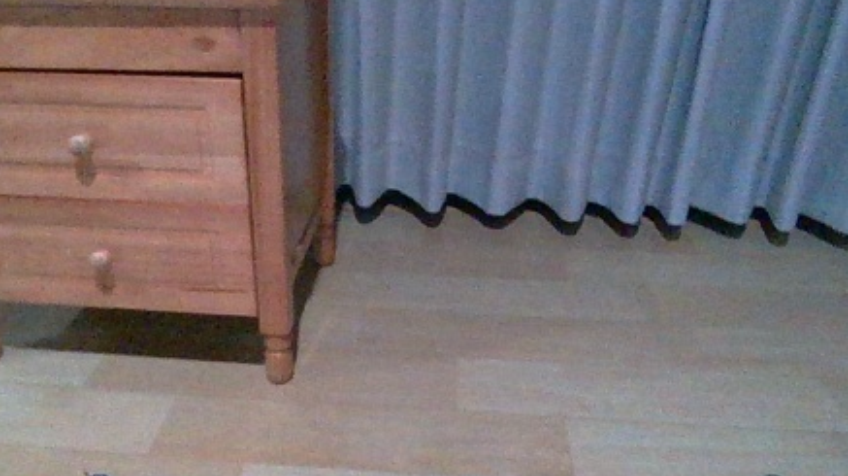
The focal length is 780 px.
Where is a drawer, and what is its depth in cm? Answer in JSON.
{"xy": [14, 133], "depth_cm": 84.3}
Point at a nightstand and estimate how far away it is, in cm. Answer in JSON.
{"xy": [115, 117], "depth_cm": 82.5}
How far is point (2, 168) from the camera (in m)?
0.863
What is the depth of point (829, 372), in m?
1.063
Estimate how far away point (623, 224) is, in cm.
141.0
